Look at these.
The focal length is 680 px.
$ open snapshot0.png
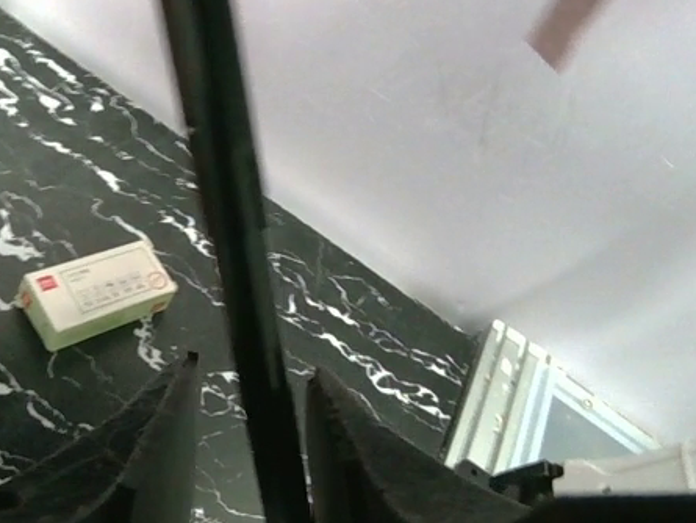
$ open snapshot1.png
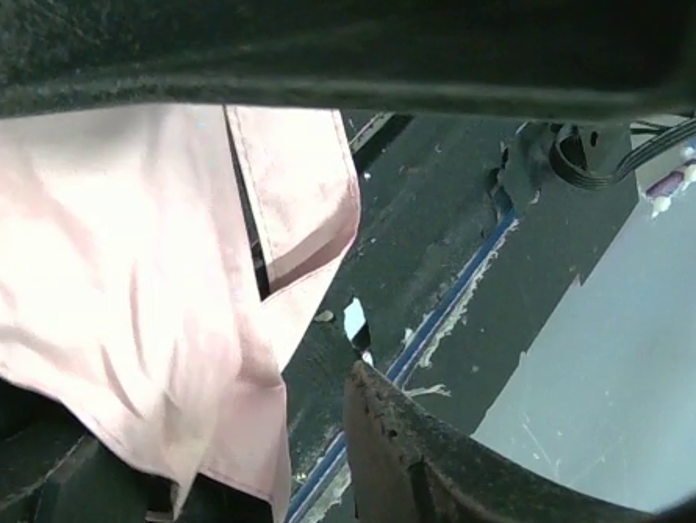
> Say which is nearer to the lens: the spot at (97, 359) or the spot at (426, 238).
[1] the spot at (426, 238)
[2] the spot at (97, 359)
[2] the spot at (97, 359)
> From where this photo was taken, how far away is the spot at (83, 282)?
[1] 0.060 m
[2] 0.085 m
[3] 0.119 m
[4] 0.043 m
[3] 0.119 m
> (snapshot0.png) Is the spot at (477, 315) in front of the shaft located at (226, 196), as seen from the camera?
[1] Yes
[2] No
[2] No
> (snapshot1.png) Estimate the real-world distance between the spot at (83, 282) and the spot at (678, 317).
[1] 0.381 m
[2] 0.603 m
[1] 0.381 m
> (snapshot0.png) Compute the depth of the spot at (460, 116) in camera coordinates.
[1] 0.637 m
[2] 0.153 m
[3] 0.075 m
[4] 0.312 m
[1] 0.637 m
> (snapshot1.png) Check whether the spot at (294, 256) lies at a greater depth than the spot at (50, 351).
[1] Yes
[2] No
[1] Yes
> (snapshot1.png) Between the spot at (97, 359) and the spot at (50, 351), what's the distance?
0.010 m.
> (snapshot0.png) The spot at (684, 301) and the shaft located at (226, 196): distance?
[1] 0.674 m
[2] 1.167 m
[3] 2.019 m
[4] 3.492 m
[1] 0.674 m
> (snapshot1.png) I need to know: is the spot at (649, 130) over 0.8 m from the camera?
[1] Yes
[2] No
[2] No
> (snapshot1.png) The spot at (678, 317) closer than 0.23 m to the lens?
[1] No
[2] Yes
[1] No
